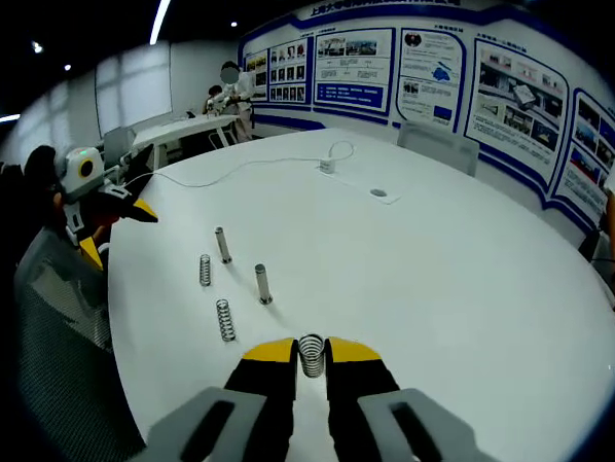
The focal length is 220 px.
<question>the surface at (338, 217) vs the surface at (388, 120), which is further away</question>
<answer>It's the surface at (388, 120).</answer>
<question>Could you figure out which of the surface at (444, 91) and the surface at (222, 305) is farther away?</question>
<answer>The surface at (444, 91), it's more distant.</answer>
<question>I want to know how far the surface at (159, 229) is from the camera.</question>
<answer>Maybe 14.6 inches.</answer>
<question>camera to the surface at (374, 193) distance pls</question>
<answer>Its depth is about 19.8 inches.</answer>
